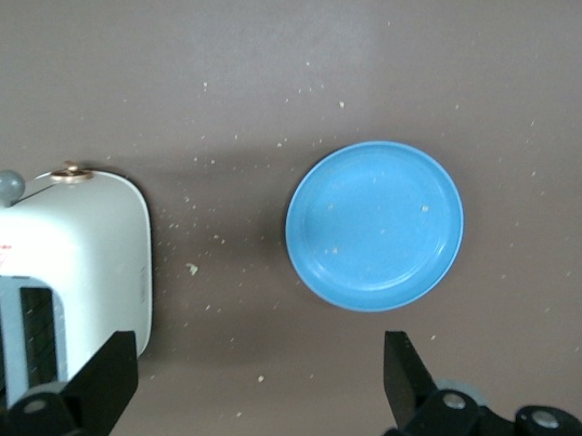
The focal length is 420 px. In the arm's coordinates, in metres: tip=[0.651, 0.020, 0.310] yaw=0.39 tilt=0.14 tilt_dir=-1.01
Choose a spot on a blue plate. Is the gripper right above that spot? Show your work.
Blue plate: at (375, 224)
Where the gripper would land: (272, 173)
Offset right in the picture ~ 0.117 m
Offset up in the picture ~ -0.062 m
Picture right, in the arm's axes = (cos(yaw), sin(yaw)) = (cos(0.39), sin(0.39)) = (0.925, 0.380)
Picture up, in the arm's axes = (-sin(yaw), cos(yaw)) = (-0.380, 0.925)
Move = offset right * picture right + offset up * picture up = 0.117 * (0.925, 0.380) + (-0.062) * (-0.380, 0.925) = (0.132, -0.013) m
New position = tip + move = (0.651, 0.020) + (0.132, -0.013) = (0.783, 0.007) m
Distance to move = sqrt(0.132**2 + (-0.013)**2) = 0.133 m
Lined up (within 0.02 m)? 0.133 >= 0.02, so no
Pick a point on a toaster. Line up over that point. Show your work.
Toaster: at (44, 273)
Where the gripper would land: (272, 173)
Offset right in the picture ~ -0.172 m
Offset up in the picture ~ -0.039 m
Picture right, in the arm's axes = (cos(yaw), sin(yaw)) = (cos(0.39), sin(0.39)) = (0.925, 0.380)
Picture up, in the arm's axes = (-sin(yaw), cos(yaw)) = (-0.380, 0.925)
Move = offset right * picture right + offset up * picture up = -0.172 * (0.925, 0.380) + (-0.039) * (-0.380, 0.925) = (-0.144, -0.101) m
New position = tip + move = (0.651, 0.020) + (-0.144, -0.101) = (0.507, -0.081) m
Distance to move = sqrt((-0.144)**2 + (-0.101)**2) = 0.176 m
Lined up already (within 0.02 m)? 0.176 >= 0.02, so no
